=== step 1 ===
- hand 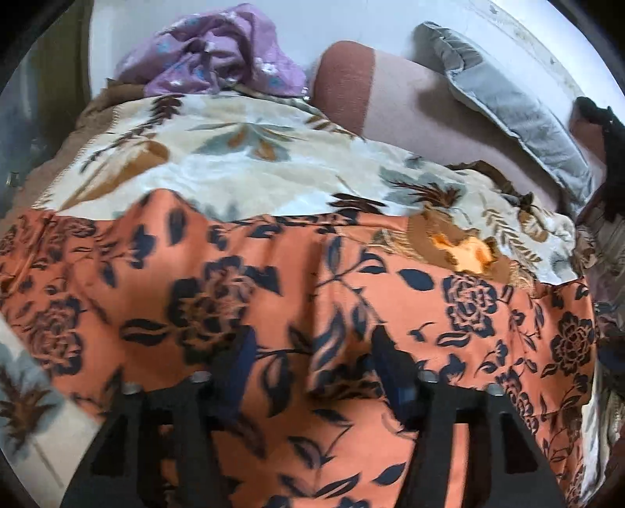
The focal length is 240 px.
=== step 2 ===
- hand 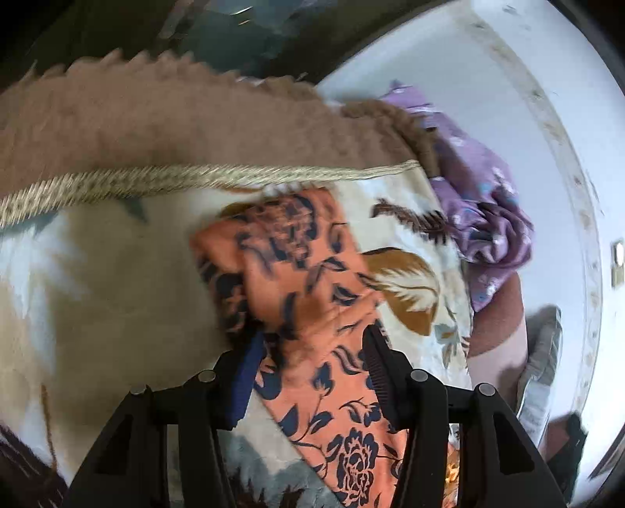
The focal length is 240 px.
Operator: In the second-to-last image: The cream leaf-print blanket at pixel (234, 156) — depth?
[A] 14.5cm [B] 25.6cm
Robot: [B]
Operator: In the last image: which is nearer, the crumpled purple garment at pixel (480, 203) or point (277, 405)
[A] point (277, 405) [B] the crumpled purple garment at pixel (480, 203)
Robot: [A]
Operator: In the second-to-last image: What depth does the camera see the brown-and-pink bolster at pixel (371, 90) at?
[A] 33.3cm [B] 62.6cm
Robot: [A]
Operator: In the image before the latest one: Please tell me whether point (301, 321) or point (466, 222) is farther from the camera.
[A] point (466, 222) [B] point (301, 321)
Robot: [A]
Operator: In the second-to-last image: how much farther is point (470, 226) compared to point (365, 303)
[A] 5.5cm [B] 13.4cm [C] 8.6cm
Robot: [B]
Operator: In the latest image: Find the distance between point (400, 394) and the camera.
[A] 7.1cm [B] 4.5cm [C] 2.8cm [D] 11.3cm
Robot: [A]
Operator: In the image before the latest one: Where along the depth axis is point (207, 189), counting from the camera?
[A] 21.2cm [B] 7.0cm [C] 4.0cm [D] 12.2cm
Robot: [A]
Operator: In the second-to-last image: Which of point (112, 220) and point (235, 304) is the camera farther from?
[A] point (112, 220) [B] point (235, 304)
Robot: [A]
